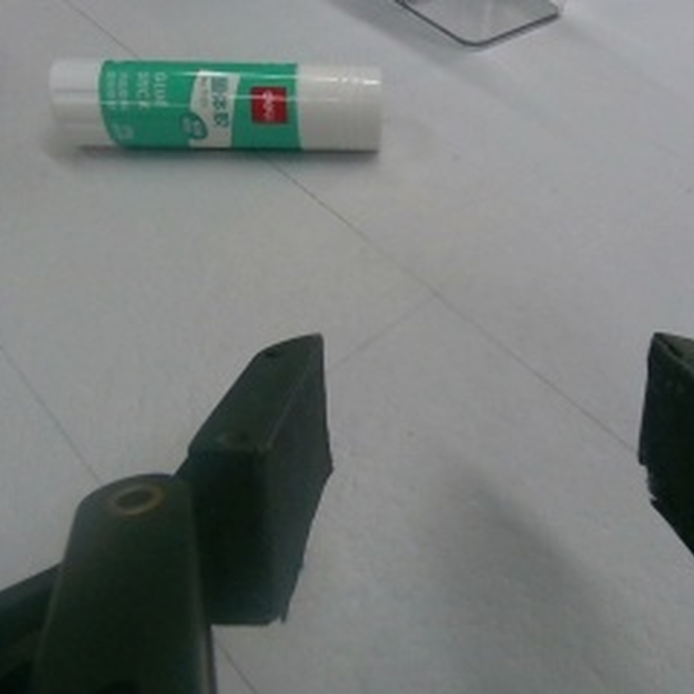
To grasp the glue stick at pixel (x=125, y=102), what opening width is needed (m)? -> 0.023 metres
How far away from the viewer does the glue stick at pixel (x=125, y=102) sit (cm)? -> 18.2 centimetres
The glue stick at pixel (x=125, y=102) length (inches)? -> 3.7 inches
